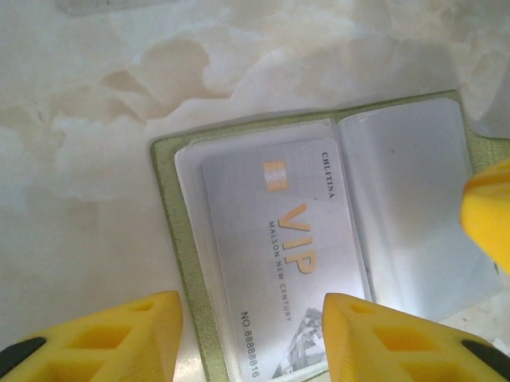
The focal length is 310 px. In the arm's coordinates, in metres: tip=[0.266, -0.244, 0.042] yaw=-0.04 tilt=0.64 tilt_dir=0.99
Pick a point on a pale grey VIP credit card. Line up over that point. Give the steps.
Pale grey VIP credit card: at (280, 239)
Going straight down, the gripper lands at: (226, 288)
Error right in the picture: about 0.019 m
Error up in the picture: about 0.019 m
Picture right, in the arm's axes = (cos(yaw), sin(yaw)) = (cos(-0.04), sin(-0.04)) = (0.999, -0.040)
Picture up, in the arm's axes = (-sin(yaw), cos(yaw)) = (0.040, 0.999)
Move = error right * picture right + error up * picture up = 0.019 * (0.999, -0.040) + 0.019 * (0.040, 0.999) = (0.020, 0.018) m
Target = tip + move = (0.266, -0.244) + (0.020, 0.018) = (0.286, -0.226) m
Length of the move = sqrt(0.020^2 + 0.018^2) = 0.027 m
Already lined up (within 0.02 m)? 0.027 >= 0.02, so no
